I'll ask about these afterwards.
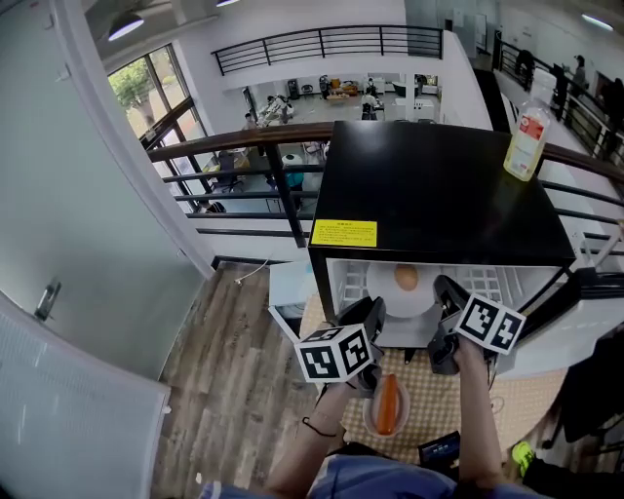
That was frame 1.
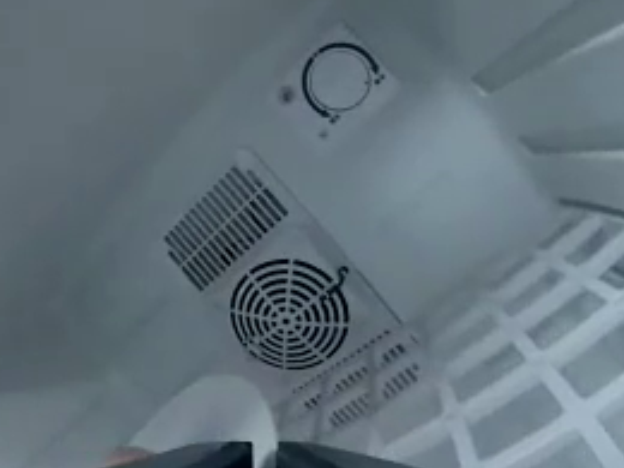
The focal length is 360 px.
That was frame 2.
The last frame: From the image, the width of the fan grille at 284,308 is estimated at 8 centimeters.
